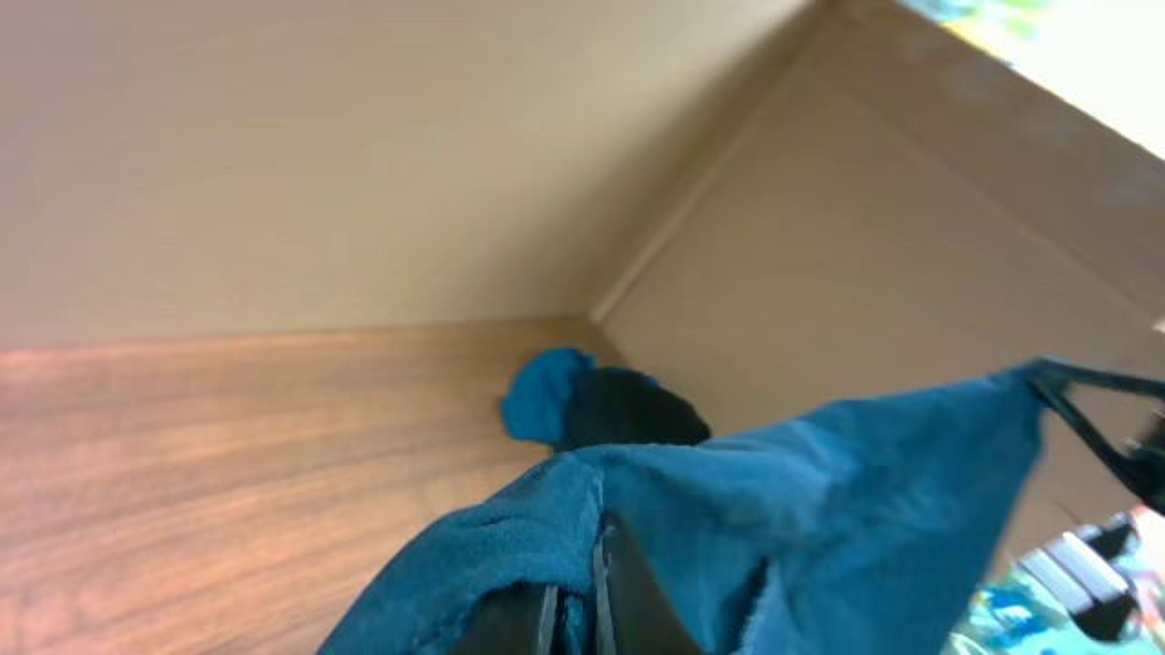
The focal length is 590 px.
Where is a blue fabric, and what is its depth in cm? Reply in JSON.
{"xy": [536, 403], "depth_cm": 97.2}
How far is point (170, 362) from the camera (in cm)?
70.2
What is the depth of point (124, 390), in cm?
65.1
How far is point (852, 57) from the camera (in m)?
0.922
